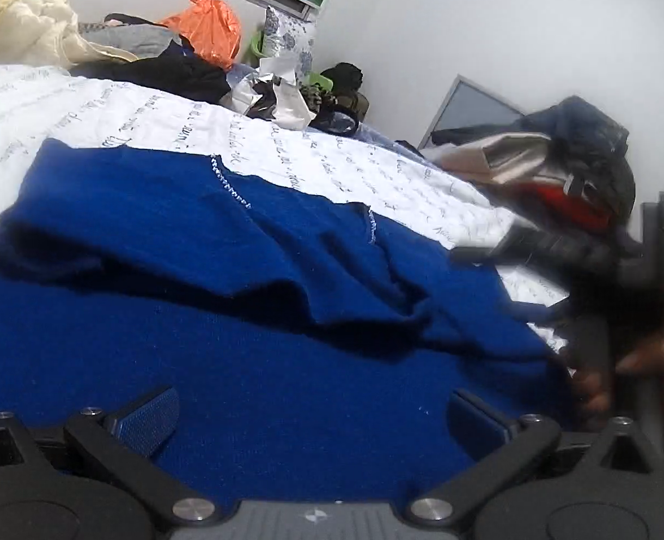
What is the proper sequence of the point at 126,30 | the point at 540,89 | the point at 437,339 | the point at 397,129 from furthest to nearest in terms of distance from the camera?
the point at 397,129 > the point at 540,89 > the point at 126,30 > the point at 437,339

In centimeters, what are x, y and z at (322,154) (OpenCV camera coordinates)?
(-1.4, -17.4, 59.3)

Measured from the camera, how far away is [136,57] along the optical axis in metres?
0.62

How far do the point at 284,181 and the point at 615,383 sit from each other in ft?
1.16

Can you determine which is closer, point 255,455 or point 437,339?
point 255,455

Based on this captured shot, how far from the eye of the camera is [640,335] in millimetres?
205

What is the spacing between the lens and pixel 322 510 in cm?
5.7

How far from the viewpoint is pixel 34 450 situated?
6.2 centimetres

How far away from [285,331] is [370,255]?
0.15 m

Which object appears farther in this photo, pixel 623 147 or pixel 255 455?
pixel 623 147

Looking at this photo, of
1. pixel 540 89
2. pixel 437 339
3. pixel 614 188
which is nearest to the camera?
pixel 437 339

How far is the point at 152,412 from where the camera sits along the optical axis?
106mm

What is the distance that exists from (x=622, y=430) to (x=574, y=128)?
6.310 feet

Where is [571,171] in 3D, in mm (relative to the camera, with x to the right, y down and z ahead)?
(1048, -440, 1513)

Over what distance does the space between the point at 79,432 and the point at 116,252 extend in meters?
0.11

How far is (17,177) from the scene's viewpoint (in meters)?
0.21

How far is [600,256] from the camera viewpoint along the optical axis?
22.6cm

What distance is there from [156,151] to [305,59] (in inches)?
91.42

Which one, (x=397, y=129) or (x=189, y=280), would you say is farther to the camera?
(x=397, y=129)

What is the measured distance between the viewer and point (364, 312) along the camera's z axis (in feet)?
0.75

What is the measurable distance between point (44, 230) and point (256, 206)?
0.18m

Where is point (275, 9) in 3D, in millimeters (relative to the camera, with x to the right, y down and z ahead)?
(-313, -1577, 2057)

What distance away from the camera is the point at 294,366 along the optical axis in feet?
0.59
